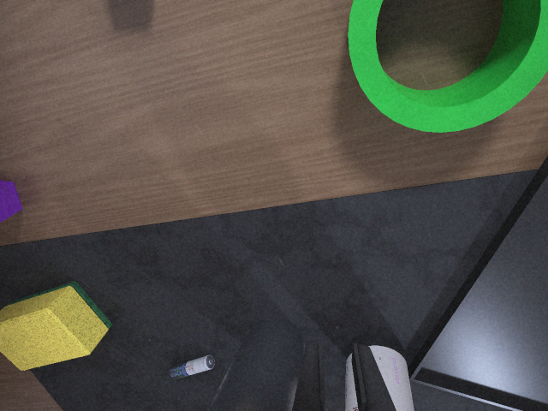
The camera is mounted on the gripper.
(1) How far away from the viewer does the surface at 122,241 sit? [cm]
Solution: 33.7 centimeters
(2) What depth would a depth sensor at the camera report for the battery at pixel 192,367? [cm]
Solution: 38.8 centimeters
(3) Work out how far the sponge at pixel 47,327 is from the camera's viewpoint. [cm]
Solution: 35.1 centimeters
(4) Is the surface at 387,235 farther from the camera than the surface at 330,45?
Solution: yes
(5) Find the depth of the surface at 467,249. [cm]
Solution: 27.6 centimeters
